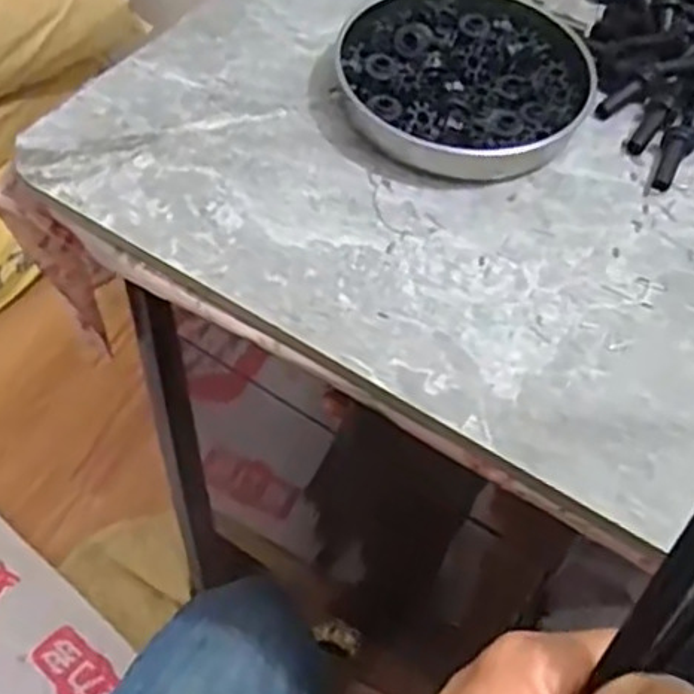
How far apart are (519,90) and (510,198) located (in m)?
0.075

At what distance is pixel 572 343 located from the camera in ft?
1.409

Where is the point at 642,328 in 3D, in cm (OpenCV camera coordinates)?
(14.0, -0.9, 43.7)

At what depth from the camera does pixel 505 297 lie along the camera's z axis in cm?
44.3

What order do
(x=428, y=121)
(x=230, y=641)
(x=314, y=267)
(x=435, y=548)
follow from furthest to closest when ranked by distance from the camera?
(x=435, y=548) → (x=230, y=641) → (x=428, y=121) → (x=314, y=267)

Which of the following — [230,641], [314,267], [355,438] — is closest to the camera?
[314,267]

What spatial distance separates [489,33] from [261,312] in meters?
0.228

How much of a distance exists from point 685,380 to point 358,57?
244 millimetres

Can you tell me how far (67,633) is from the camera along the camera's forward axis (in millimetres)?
1097

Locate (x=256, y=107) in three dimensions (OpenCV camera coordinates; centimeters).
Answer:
(-5.0, -13.3, 51.2)

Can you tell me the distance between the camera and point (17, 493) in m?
1.213

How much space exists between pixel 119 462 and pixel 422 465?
1.337 ft

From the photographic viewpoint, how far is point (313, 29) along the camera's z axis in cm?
56.2

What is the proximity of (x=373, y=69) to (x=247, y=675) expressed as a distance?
0.361 m

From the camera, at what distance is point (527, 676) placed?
0.254 metres

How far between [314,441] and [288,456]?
4.1cm

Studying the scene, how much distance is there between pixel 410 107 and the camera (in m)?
0.491

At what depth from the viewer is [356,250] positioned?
454 mm

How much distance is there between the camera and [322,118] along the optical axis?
0.508m

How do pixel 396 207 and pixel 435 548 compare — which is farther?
pixel 435 548

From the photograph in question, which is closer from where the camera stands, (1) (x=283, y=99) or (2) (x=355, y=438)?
(1) (x=283, y=99)

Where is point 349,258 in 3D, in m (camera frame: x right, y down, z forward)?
(0.001, -0.043, 0.451)

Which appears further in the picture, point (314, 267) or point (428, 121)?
point (428, 121)
